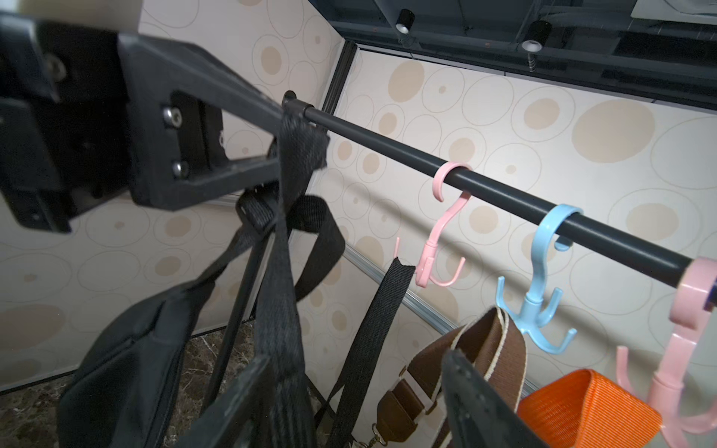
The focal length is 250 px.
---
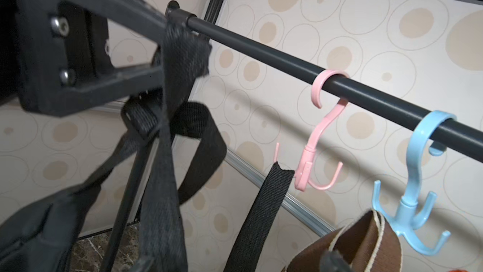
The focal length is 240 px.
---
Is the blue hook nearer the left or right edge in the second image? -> Right
